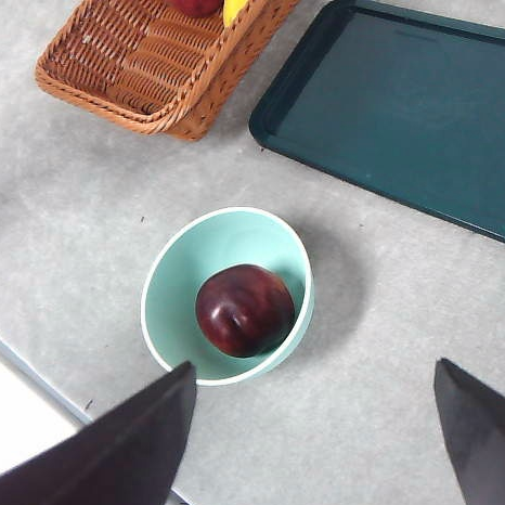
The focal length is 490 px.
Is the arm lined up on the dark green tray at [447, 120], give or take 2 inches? No
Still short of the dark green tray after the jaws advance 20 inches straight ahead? No
